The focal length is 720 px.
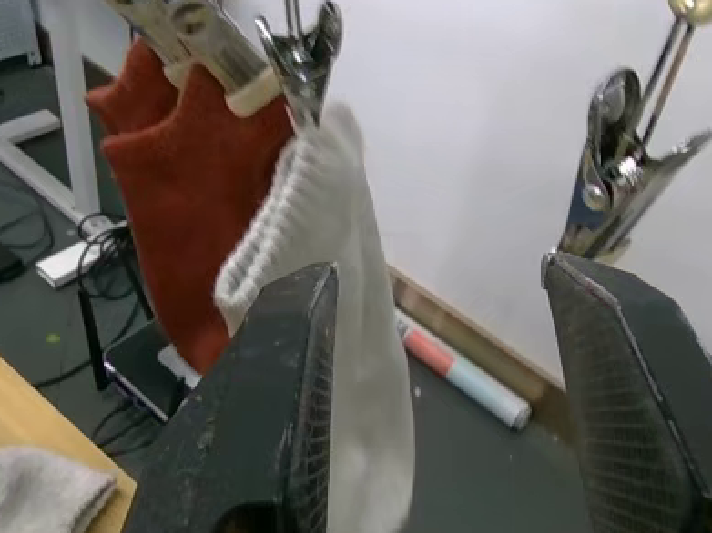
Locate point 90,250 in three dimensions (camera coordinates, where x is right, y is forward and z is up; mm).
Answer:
(-489, 1320, 30)

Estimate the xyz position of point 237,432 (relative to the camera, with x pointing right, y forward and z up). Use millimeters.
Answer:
(-11, 67, -15)

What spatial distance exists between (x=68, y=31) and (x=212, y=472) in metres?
1.209

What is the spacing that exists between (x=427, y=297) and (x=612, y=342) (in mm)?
1155

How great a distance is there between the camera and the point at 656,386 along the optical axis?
0.069m

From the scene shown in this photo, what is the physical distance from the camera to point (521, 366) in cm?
114.9

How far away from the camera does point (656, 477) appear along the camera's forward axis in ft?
0.219

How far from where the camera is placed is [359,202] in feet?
0.818

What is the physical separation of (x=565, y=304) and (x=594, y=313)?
0.012 metres

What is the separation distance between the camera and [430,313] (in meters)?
1.245

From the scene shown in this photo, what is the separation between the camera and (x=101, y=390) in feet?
3.768

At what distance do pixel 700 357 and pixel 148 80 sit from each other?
0.246m

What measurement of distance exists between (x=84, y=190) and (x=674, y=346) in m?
1.386

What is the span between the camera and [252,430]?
0.220ft

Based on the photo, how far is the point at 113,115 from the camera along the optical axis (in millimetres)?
285

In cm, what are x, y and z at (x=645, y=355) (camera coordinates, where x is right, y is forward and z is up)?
(2.9, 7.2, -0.9)

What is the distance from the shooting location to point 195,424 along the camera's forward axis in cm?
6.9
